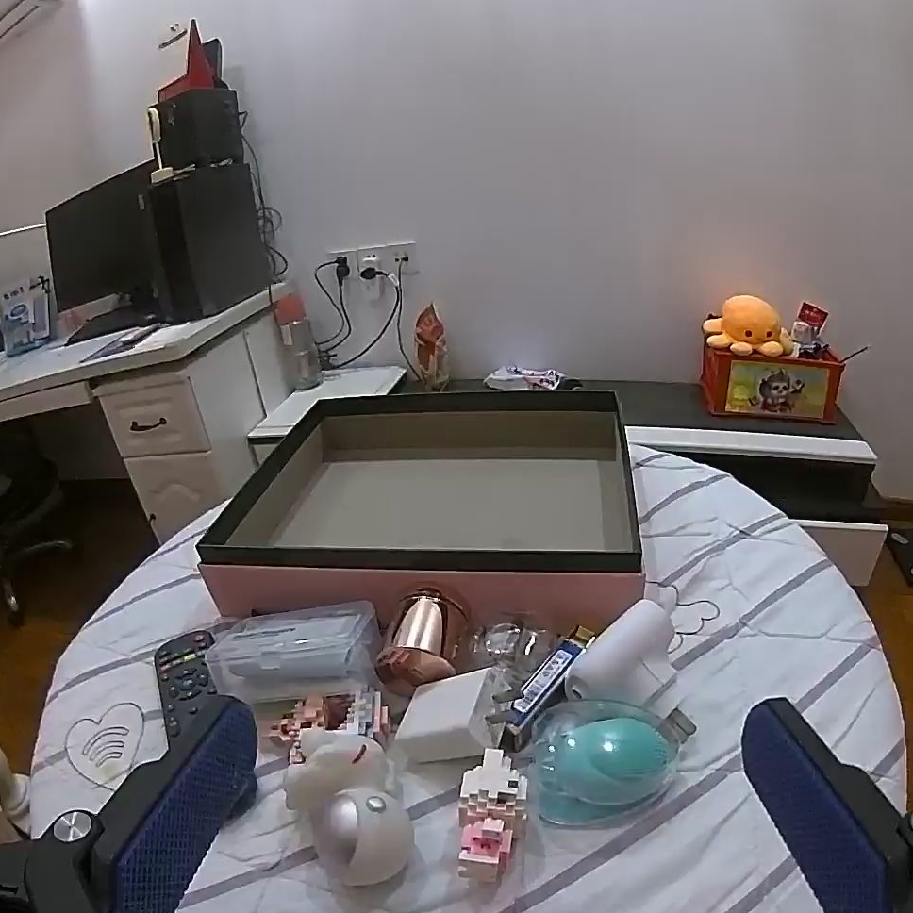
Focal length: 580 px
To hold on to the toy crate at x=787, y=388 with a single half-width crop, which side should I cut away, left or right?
left
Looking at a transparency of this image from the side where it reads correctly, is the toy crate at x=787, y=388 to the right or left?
right
